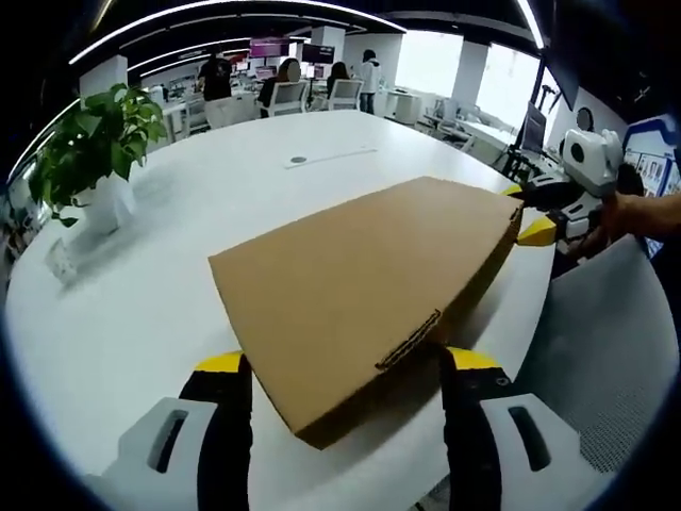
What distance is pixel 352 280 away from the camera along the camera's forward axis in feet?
0.404

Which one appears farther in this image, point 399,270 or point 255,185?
point 255,185

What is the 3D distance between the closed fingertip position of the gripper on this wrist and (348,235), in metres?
0.072

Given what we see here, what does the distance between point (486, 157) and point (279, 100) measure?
8.082 feet

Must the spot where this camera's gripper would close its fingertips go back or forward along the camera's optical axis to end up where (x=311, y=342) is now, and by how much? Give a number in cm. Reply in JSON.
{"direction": "back", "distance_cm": 3.0}

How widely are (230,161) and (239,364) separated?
1.862ft

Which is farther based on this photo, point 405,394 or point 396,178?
point 396,178

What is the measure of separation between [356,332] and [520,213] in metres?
0.219

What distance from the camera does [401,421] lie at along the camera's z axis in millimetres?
166

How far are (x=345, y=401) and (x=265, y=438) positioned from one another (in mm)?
146

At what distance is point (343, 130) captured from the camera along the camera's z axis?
74.7 centimetres

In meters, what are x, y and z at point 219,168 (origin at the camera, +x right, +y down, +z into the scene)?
(-0.320, -0.212, 0.467)

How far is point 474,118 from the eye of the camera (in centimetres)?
320.3

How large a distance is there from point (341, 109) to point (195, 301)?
11.270 feet

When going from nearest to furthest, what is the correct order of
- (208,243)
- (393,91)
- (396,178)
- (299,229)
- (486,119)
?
(299,229) < (208,243) < (396,178) < (486,119) < (393,91)

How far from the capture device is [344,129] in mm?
763

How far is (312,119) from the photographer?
33.51 inches

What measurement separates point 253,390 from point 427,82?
591.4 centimetres

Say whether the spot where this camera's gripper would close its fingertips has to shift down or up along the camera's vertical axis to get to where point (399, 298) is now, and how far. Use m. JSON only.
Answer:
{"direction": "up", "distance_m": 0.028}

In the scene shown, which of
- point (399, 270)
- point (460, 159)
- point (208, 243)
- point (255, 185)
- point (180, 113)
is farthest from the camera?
point (180, 113)

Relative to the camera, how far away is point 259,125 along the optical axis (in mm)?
770

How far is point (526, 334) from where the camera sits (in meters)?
0.233

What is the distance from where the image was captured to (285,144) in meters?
0.597

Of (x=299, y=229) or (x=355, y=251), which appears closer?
(x=355, y=251)

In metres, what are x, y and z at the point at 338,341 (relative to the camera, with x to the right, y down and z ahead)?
(-0.004, 0.039, 0.095)

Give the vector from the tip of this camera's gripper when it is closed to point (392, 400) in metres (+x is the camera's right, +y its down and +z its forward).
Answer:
(0.045, 0.091, 0.056)

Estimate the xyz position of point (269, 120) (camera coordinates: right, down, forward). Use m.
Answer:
(-0.344, -0.582, 0.821)
